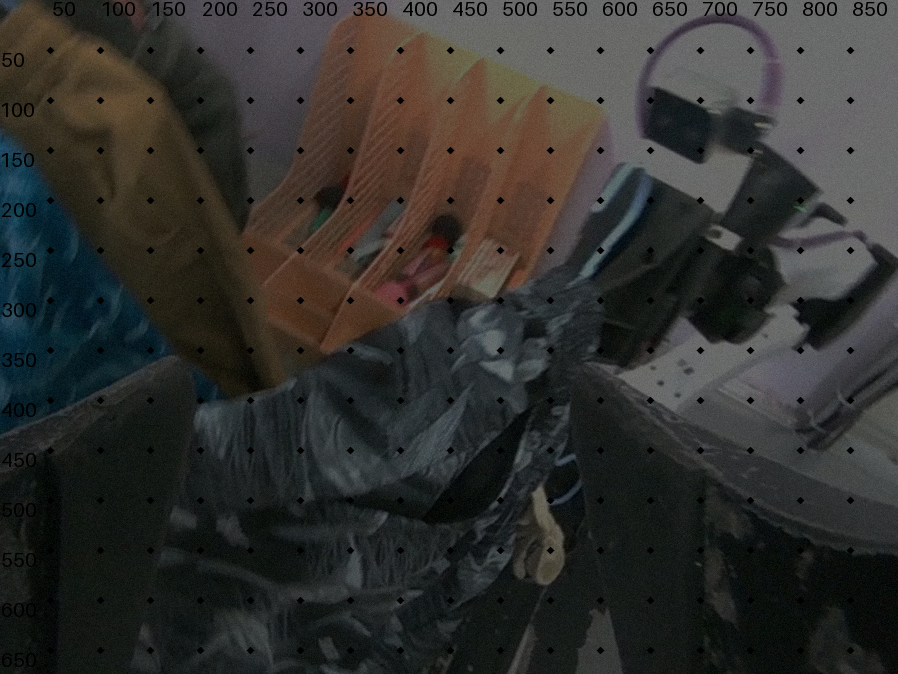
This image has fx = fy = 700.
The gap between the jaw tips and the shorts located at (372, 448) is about 0.122 m.
